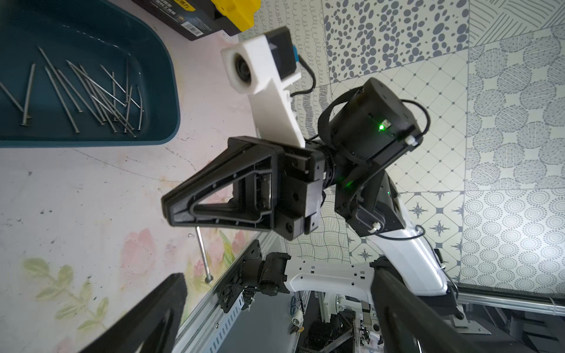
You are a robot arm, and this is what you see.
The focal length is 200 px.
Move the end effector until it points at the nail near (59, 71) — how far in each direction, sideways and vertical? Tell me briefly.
Roughly 26.8 cm to the left and 8.1 cm up.

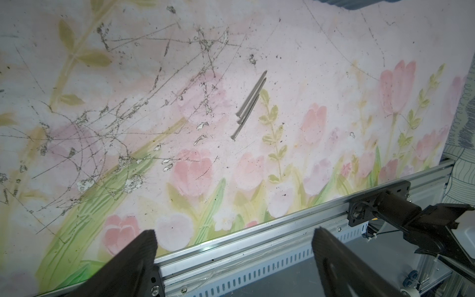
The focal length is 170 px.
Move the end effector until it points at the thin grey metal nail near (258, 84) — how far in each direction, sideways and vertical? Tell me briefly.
Roughly 3.5 cm to the right and 5.2 cm up.

